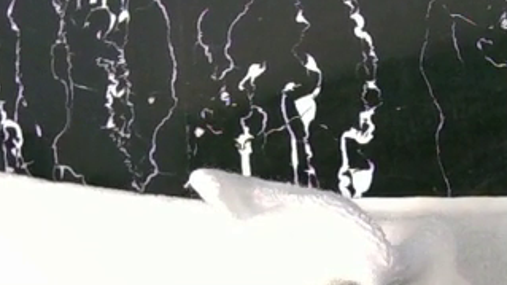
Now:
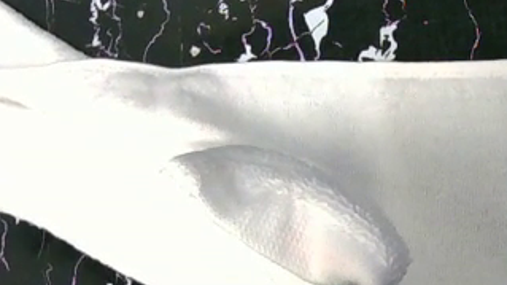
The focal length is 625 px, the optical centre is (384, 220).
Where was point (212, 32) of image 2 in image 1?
[214, 116]
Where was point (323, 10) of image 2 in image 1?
[311, 98]
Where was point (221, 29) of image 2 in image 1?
[223, 113]
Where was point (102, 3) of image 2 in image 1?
[117, 91]
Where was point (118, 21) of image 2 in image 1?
[131, 106]
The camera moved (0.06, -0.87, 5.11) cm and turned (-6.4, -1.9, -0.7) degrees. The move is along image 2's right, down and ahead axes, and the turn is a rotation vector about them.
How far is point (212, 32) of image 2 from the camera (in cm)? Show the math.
Same point in image 1: (214, 116)
Lens distortion: small
With the camera's turn undone = (214, 116) rotated by (6.4, 1.9, 0.7) degrees = (234, 42)
Parallax in x = 234 - 212 = 22 px
Pixels from centre = 234 - 384 = -150 px
Depth = (focal length × move right - pixels from centre × move ahead) / parallax = (625 × 0.06 - (-150) × 5.11) / 22 = (37.5 - (-766.5)) / 22 = 804 / 22 = 36.5 cm
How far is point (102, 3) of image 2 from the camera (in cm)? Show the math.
Same point in image 1: (117, 91)
Lens distortion: small
With the camera's turn undone = (117, 91) rotated by (6.4, 1.9, 0.7) degrees = (136, 15)
Parallax in x = 136 - 102 = 34 px
Pixels from centre = 136 - 384 = -248 px
Depth = (focal length × move right - pixels from centre × move ahead) / parallax = (625 × 0.06 - (-248) × 5.11) / 34 = (37.5 - (-1267.28)) / 34 = 1304.78 / 34 = 38.4 cm
